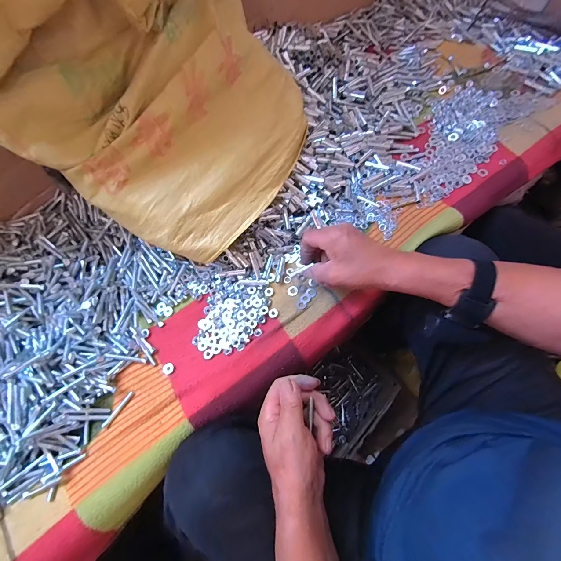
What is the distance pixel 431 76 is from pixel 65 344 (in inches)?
32.10

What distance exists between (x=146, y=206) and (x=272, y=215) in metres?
0.189

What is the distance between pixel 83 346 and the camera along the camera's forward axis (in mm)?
445

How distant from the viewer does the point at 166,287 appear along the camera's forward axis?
1.576 feet

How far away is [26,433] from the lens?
1.263 ft

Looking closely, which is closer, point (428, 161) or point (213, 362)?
point (213, 362)

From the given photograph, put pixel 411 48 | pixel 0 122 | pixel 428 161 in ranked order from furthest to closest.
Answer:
pixel 411 48, pixel 428 161, pixel 0 122

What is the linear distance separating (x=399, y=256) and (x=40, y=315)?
1.734 ft

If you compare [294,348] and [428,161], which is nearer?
[294,348]

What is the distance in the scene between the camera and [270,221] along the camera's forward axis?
49.8 cm

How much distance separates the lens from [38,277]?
1.502 ft

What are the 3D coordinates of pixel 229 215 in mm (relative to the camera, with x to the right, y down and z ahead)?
(-75, -96, 435)

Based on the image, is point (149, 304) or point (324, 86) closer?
point (149, 304)

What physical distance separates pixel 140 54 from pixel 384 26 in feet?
1.830

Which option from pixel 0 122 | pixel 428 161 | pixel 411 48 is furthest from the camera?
pixel 411 48

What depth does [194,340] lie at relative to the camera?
18.02 inches

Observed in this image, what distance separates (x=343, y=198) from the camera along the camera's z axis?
0.519m

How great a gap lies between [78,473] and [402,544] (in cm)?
41.3

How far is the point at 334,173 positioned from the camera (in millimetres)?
516

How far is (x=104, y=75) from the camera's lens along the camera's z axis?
0.366m

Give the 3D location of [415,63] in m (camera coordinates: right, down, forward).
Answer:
(0.272, -0.437, 0.592)

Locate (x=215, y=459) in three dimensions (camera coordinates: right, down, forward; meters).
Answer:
(-0.075, 0.210, 0.342)

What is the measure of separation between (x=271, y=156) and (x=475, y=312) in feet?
1.137
